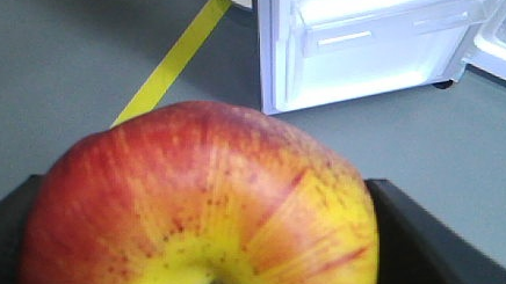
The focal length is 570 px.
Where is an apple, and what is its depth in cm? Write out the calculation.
Location: (199, 239)
Edge pixels: (24, 237), (377, 237)
Span in the image = 377 - 24 = 353 px
Actual span ≈ 6.1 cm
Depth = focal length * actual span / span in the image = 570 * 6.1 / 353 = 9.8 cm
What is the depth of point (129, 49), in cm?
132.4
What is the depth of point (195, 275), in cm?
9.5
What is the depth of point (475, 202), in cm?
107.5
